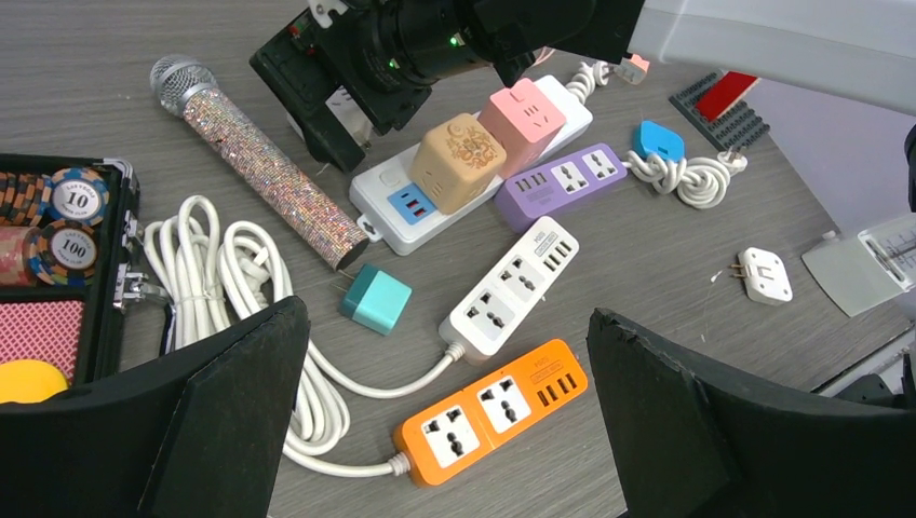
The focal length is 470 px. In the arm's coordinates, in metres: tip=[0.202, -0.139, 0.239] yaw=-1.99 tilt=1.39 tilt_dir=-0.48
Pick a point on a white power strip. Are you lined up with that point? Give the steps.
White power strip: at (485, 318)
Spot straight below the gripper: (356, 430)
Gap right in the picture ≈ 0.092 m
Gap up in the picture ≈ 0.087 m
Picture right, in the arm's axes = (cos(yaw), sin(yaw)) = (cos(-1.99), sin(-1.99)) = (-0.407, -0.913)
Picture up, in the arm's axes = (-sin(yaw), cos(yaw)) = (0.913, -0.407)
Move = gap right × picture right + gap up × picture up = 0.092 × (-0.407, -0.913) + 0.087 × (0.913, -0.407) = (0.042, -0.119) m
Target = tip + move = (0.202, -0.139) + (0.042, -0.119) = (0.244, -0.258) m
Distance to move = √(0.042² + (-0.119)²) = 0.126 m
Lined up (within 0.02 m)? 0.126 ≥ 0.02, so no
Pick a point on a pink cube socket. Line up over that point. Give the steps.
Pink cube socket: at (520, 118)
Spot straight below the gripper: (356, 430)
Gap right in the picture ≈ 0.107 m
Gap up in the picture ≈ 0.256 m
Picture right, in the arm's axes = (cos(yaw), sin(yaw)) = (cos(-1.99), sin(-1.99)) = (-0.407, -0.913)
Picture up, in the arm's axes = (-sin(yaw), cos(yaw)) = (0.913, -0.407)
Move = gap right × picture right + gap up × picture up = 0.107 × (-0.407, -0.913) + 0.256 × (0.913, -0.407) = (0.190, -0.202) m
Target = tip + move = (0.202, -0.139) + (0.190, -0.202) = (0.392, -0.341) m
Distance to move = √(0.190² + (-0.202)²) = 0.277 m
Lined up to begin with (within 0.02 m)? 0.277 ≥ 0.02, so no
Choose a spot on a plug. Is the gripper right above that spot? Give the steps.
Plug: at (376, 297)
Spot straight below the gripper: (356, 430)
Gap right in the picture ≈ 0.002 m
Gap up in the picture ≈ 0.095 m
Picture right, in the arm's axes = (cos(yaw), sin(yaw)) = (cos(-1.99), sin(-1.99)) = (-0.407, -0.913)
Picture up, in the arm's axes = (-sin(yaw), cos(yaw)) = (0.913, -0.407)
Move = gap right × picture right + gap up × picture up = 0.002 × (-0.407, -0.913) + 0.095 × (0.913, -0.407) = (0.086, -0.040) m
Target = tip + move = (0.202, -0.139) + (0.086, -0.040) = (0.288, -0.179) m
Distance to move = √(0.086² + (-0.040)²) = 0.095 m
Lined up (within 0.02 m)? 0.095 ≥ 0.02, so no
